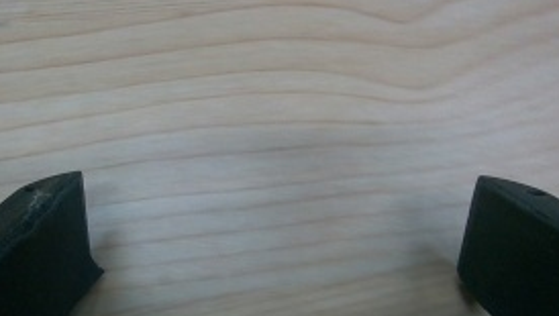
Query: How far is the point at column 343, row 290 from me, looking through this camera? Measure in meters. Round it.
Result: The depth is 0.10 m.
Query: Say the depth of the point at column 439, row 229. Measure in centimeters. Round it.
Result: The camera is 11 cm from the point at column 439, row 229.
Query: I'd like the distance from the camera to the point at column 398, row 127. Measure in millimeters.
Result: The depth is 120 mm.
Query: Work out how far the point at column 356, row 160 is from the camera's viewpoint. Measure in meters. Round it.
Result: 0.11 m, roughly.
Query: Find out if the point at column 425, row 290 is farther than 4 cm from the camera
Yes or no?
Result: Yes
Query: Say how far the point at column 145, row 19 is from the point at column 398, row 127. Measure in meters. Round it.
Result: Roughly 0.08 m.
